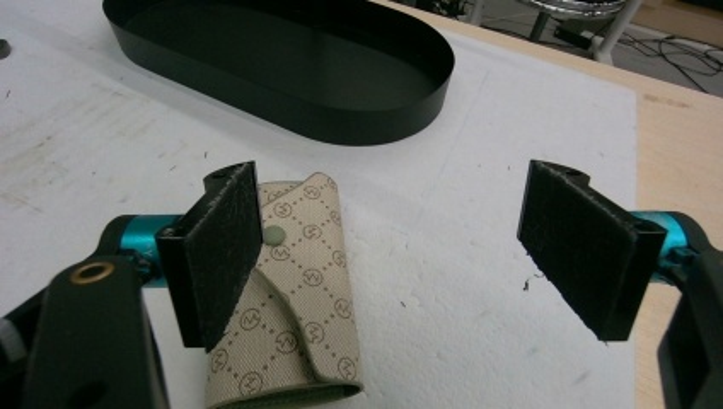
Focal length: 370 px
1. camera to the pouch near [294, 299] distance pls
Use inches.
It's 5.7 in away.
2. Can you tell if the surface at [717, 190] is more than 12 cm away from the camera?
Yes.
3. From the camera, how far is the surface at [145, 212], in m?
About 0.205 m.
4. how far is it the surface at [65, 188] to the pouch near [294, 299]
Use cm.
approx 16.5 cm
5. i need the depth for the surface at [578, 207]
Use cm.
8.5 cm, roughly.
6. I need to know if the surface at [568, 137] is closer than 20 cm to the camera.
No.
